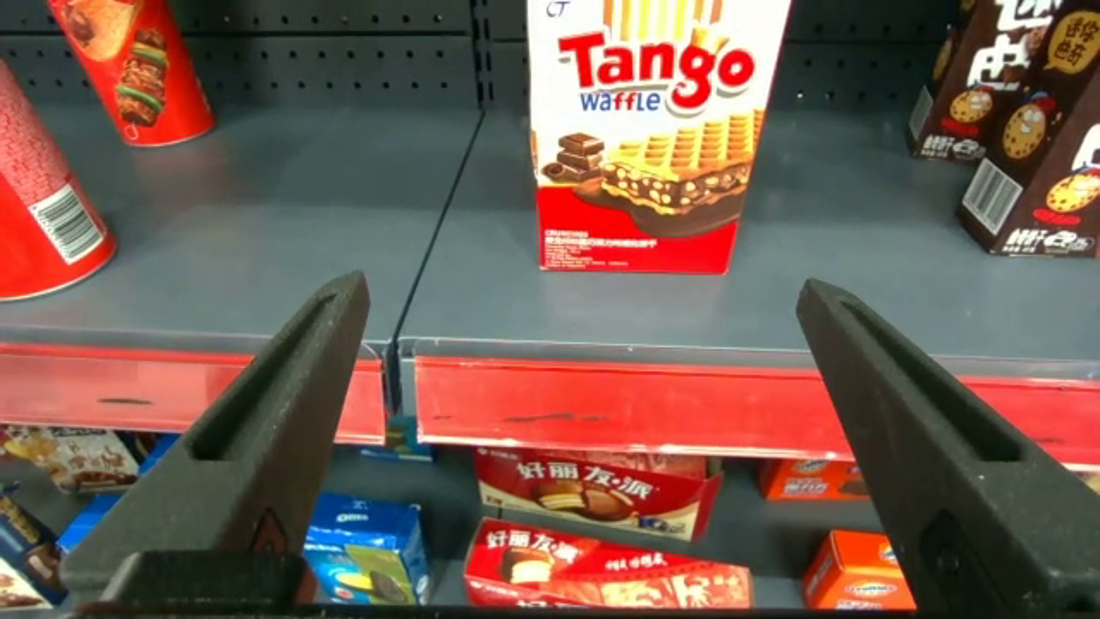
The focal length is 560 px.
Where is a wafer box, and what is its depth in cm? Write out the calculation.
Location: (653, 128)
Opposite edges: (530, 137), (760, 137)
Span in the image = 760 - 530 = 230 px
Actual span: about 10.3 cm
Distance = focal length * actual span / span in the image = 560 * 10.3 / 230 = 25.1 cm
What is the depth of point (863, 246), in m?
0.313
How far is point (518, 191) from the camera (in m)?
0.370
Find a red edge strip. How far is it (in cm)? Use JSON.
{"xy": [690, 387], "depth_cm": 24.9}
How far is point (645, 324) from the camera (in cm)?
26.7
